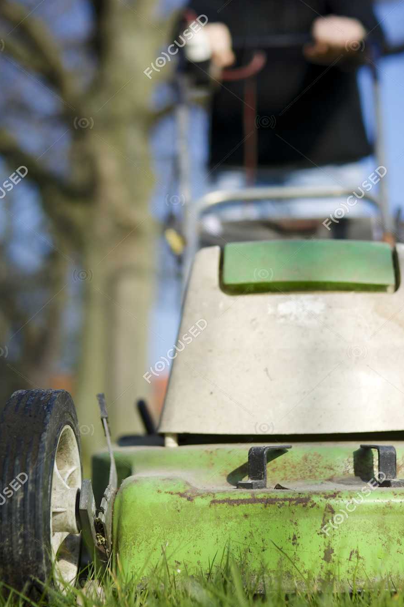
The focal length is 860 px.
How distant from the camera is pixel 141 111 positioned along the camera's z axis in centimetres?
811

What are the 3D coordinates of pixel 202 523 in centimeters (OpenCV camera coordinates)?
(0, 51, 204)

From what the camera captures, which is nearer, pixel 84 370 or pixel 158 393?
pixel 84 370

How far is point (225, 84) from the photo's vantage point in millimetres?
3596

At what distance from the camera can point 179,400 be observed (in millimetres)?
2498

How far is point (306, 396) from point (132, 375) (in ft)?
17.3

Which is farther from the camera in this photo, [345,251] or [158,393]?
[158,393]

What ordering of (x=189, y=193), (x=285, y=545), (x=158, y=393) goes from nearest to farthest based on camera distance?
(x=285, y=545)
(x=189, y=193)
(x=158, y=393)

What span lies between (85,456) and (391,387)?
5.32m

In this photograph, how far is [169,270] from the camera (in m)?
10.4

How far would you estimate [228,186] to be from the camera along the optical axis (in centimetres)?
358

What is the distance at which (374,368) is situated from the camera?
2430 millimetres

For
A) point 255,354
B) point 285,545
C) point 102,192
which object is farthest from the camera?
point 102,192

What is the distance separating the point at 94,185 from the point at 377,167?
5.04 meters

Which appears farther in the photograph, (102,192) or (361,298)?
(102,192)

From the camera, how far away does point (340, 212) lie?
3200 mm

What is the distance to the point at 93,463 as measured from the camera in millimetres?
2753

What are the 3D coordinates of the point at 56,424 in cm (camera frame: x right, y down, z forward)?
(-35, 29, 212)

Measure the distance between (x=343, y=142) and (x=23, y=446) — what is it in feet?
6.43

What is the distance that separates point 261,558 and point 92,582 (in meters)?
0.42

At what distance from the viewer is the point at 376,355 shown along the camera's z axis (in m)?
2.46

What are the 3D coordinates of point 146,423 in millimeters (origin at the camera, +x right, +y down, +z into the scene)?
(-223, 478, 3478)

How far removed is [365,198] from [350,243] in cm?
75
